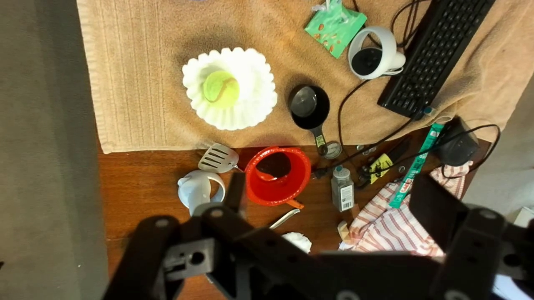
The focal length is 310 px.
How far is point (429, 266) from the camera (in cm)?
9.0
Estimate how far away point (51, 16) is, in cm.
103.9
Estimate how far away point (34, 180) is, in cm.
127.7
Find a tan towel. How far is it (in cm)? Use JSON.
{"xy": [137, 83], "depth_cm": 51.5}
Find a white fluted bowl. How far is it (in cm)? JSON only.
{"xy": [254, 91], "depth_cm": 56.8}
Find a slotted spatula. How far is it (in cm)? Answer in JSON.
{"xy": [217, 158], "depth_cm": 60.1}
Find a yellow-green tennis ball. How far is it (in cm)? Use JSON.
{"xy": [221, 89], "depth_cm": 50.5}
